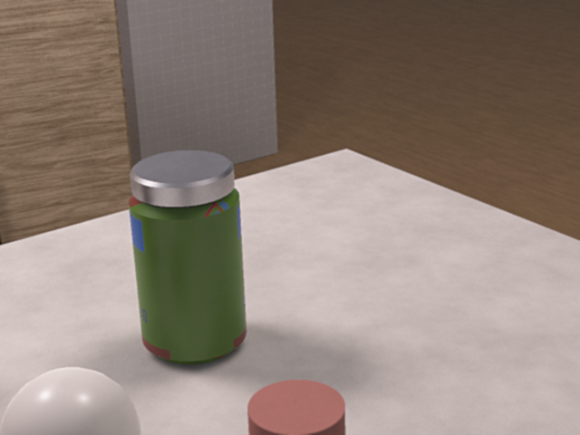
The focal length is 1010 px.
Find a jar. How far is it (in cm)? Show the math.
Position in the image: (188, 256)
Opposite edges: (181, 150), (192, 364)
Span in the image = √((192 - 181)² + (364 - 150)²) = 214 px
Physical span ≈ 12.7 cm
Depth = focal length · physical span / span in the image = 1010 · 12.7 / 214 = 59.9 cm
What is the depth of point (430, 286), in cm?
68.9
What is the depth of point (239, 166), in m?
2.990
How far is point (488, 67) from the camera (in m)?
3.940
